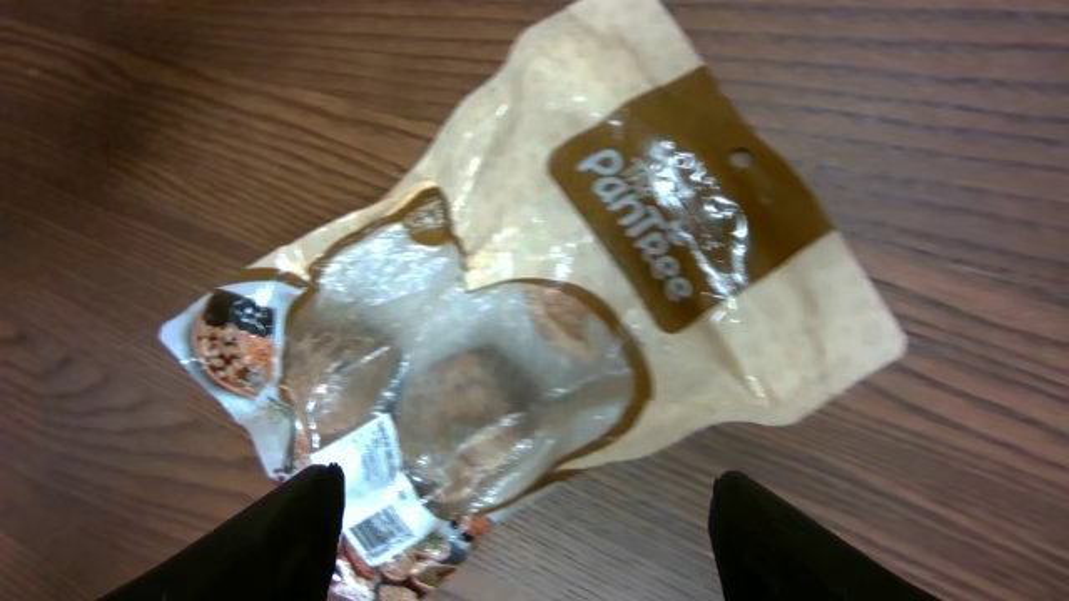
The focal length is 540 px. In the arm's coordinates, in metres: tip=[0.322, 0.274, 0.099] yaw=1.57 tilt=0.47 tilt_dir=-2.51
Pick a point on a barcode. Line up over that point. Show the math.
Barcode: pixel (379, 531)
Spot straight below the gripper: (607, 392)
Offset right in the image: about -0.084 m
Offset up in the image: about -0.058 m
Image right, in the arm's axes = (cos(yaw), sin(yaw)) = (cos(1.57), sin(1.57)) = (0.001, 1.000)
Image up, in the arm's axes = (-sin(yaw), cos(yaw)) = (-1.000, 0.001)
Move = offset right * image right + offset up * image up = -0.084 * (0.001, 1.000) + (-0.058) * (-1.000, 0.001) = (0.058, -0.084) m
Goal = tip + move = (0.322, 0.274) + (0.058, -0.084) = (0.380, 0.190) m
Distance to move = sqrt(0.058^2 + (-0.084)^2) = 0.102 m
Already lined up (within 0.02 m)? 0.102 >= 0.02, so no
